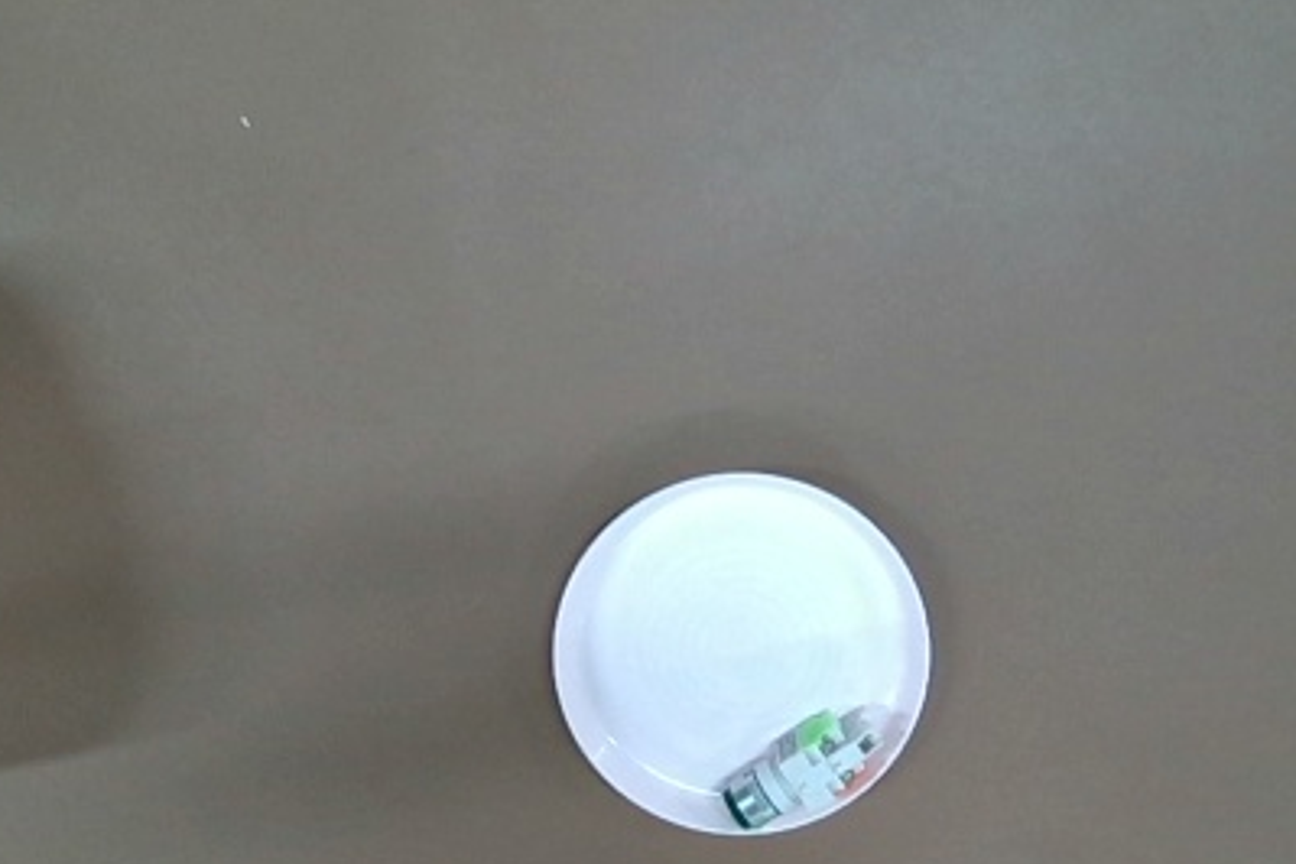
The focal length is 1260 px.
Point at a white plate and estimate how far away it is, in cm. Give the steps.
Location: (738, 609)
Endpoints: (553, 654), (927, 654)
Size in pixels = 927 − 553 = 374 px
Real size ≈ 18.4 cm
Depth = focal length × real size ÷ size in pixels = 1260 × 18.4 ÷ 374 = 62.0 cm
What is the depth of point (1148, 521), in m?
0.614
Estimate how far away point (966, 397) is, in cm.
60.5
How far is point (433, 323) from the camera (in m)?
0.607
